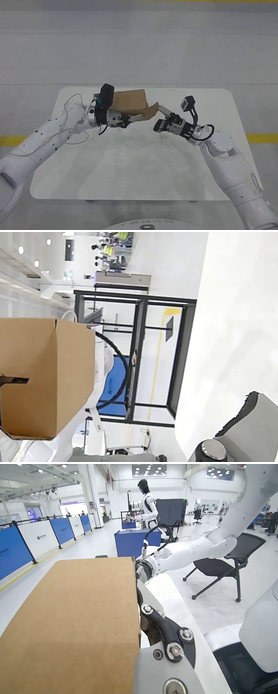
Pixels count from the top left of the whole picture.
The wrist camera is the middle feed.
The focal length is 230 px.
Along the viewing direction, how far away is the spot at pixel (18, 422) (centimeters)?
Around 14.5 centimeters
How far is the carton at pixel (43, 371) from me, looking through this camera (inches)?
Around 5.8 inches
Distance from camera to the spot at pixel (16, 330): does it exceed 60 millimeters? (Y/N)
Y
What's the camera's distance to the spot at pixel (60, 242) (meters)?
Around 5.860 meters
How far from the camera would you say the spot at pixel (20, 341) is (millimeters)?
Around 144 millimeters
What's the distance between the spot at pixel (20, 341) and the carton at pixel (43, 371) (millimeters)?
Around 25 millimeters
